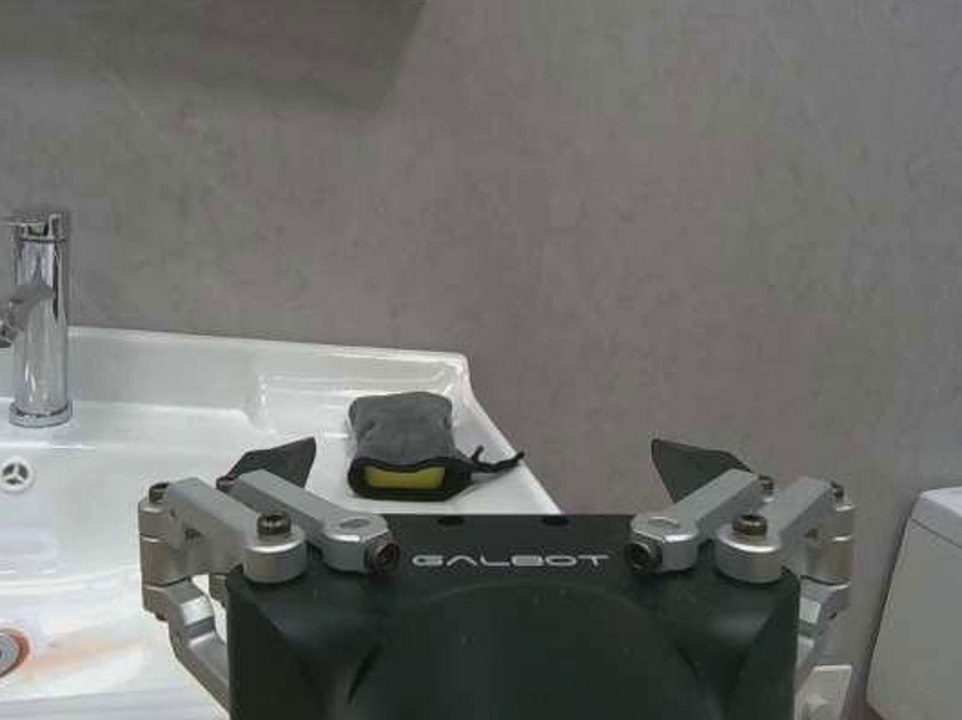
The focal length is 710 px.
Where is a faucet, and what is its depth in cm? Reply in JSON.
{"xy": [37, 252], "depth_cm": 59.1}
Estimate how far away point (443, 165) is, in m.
0.75
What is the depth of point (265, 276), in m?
0.73
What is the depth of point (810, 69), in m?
0.83
